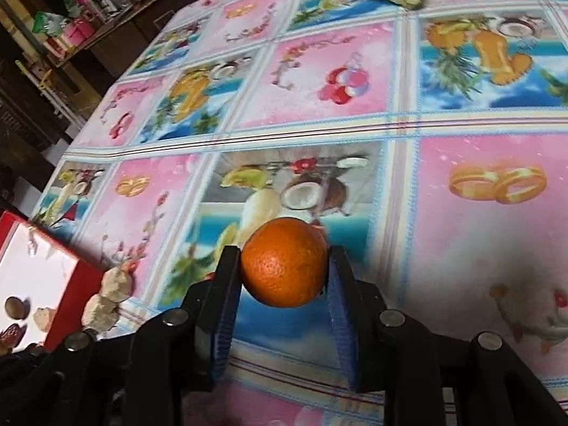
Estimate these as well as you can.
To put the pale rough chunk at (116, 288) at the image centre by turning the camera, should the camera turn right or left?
Left
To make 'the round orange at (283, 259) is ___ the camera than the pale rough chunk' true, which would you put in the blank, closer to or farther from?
Closer to
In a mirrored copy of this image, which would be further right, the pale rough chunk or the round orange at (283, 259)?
The pale rough chunk
